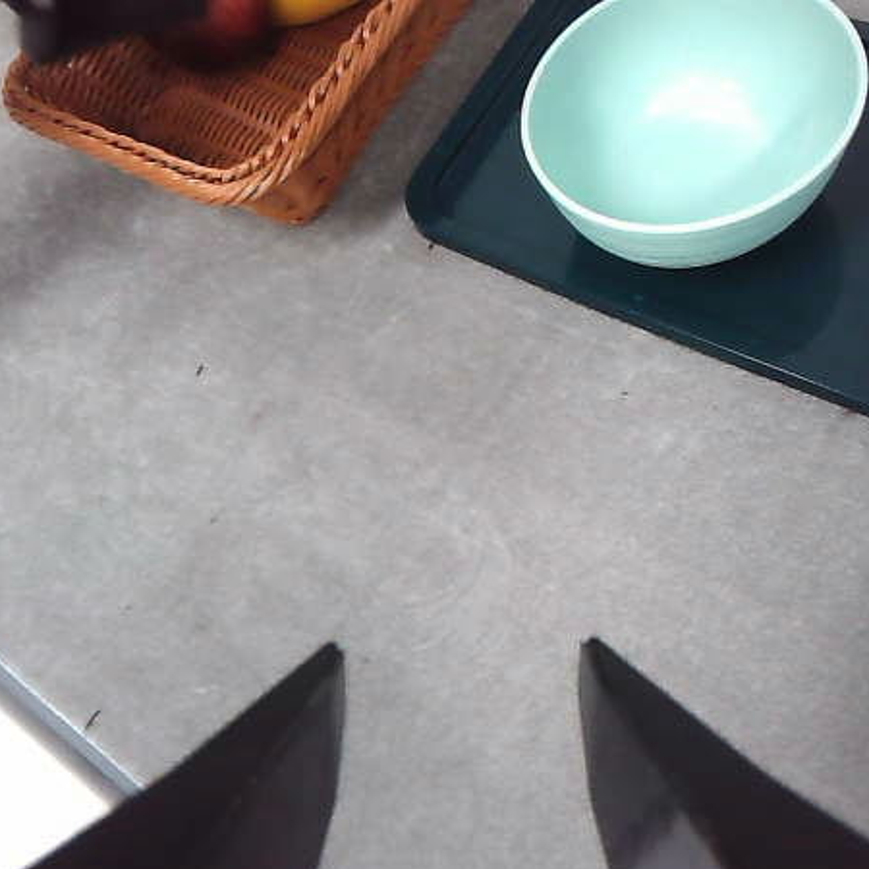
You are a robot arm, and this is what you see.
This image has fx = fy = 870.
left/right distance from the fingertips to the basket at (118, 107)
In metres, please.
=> Best guess: 0.180 m left.
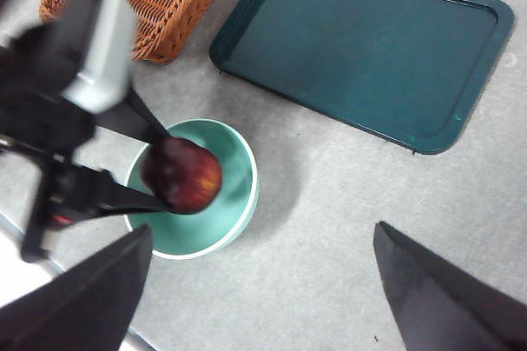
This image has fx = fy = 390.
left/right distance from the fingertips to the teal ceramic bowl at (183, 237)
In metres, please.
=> Best guess: 0.071 m left.
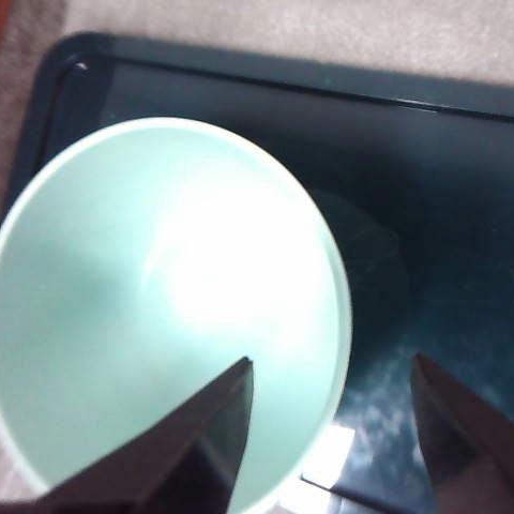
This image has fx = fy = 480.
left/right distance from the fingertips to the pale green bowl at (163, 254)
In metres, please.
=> Best guess: 0.066 m left.
